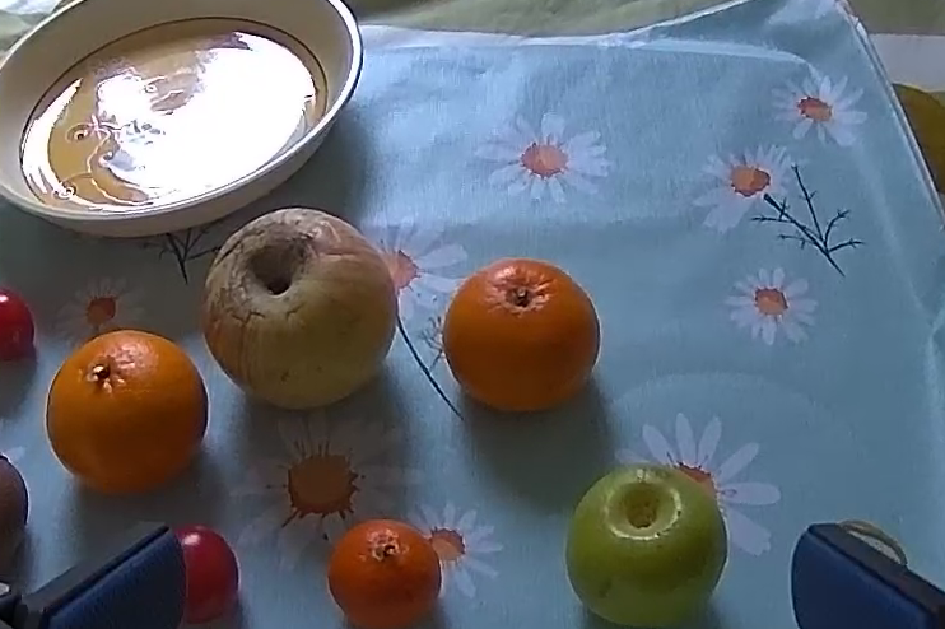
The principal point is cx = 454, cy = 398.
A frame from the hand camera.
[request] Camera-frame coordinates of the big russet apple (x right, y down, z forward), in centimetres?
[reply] -6.1, 0.0, 32.0
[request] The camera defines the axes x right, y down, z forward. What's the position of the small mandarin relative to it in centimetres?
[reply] -3.0, 8.4, 29.2
